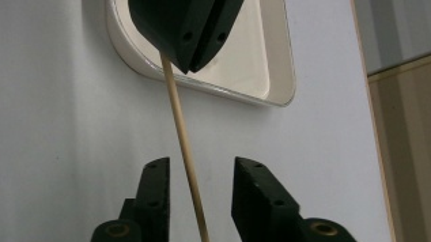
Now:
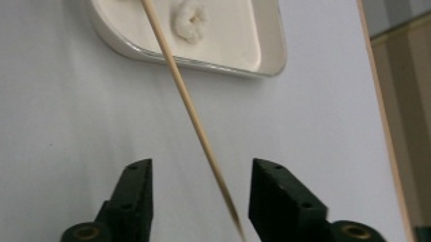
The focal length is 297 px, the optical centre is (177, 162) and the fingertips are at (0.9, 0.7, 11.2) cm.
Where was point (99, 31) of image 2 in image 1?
[117, 47]
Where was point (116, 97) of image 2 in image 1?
[127, 112]
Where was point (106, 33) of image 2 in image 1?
[125, 49]
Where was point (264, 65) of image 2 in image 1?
[272, 95]
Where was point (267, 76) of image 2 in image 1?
[274, 105]
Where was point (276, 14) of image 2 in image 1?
[288, 48]
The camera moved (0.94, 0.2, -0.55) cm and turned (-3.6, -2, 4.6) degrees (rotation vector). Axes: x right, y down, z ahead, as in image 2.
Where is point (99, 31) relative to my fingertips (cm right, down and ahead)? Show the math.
In image 1: (117, 47)
Lens distortion: small
Corrected for the turn = (117, 47) rotated by (3.6, 2, -4.6) degrees = (116, 31)
Disparity in x = 116 - 99 = 17 px
Pixels from centre = 116 - 177 = -61 px
Depth = (focal length · move right - pixels from centre · move ahead) / disparity = (297 · 0.94 - (-61) · (-0.55)) / 17 = (279.18 - 33.55) / 17 = 245.63 / 17 = 14.4 cm
Right of the camera = (x - centre x) · depth / focal length = (99 - 177) · 14.4 / 297 = -3.8 cm
Down from the camera = (y - centre y) · depth / focal length = (31 - 162) · 14.4 / 297 = -6.4 cm
From the fingertips = (right, down, depth) - fingertips = (-3.8, -6.4, 14.4) - (0.9, 0.7, 11.2) = (-4.7, -7.1, 3.2) cm
Would closing now pinch that exact spot? no
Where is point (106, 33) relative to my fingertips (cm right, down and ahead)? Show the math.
In image 1: (125, 49)
Lens distortion: small
Corrected for the turn = (125, 49) rotated by (3.6, 2, -4.6) degrees = (125, 32)
Disparity in x = 125 - 106 = 19 px
Pixels from centre = 125 - 177 = -52 px
Depth = (focal length · move right - pixels from centre · move ahead) / disparity = (297 · 0.94 - (-52) · (-0.55)) / 19 = (279.18 - 28.6) / 19 = 250.58 / 19 = 13.2 cm
Right of the camera = (x - centre x) · depth / focal length = (106 - 177) · 13.2 / 297 = -3.2 cm
Down from the camera = (y - centre y) · depth / focal length = (33 - 162) · 13.2 / 297 = -5.7 cm
From the fingertips = (right, down, depth) - fingertips = (-3.2, -5.7, 13.2) - (0.9, 0.7, 11.2) = (-4.1, -6.4, 2.0) cm
Would closing now pinch that exact spot? no
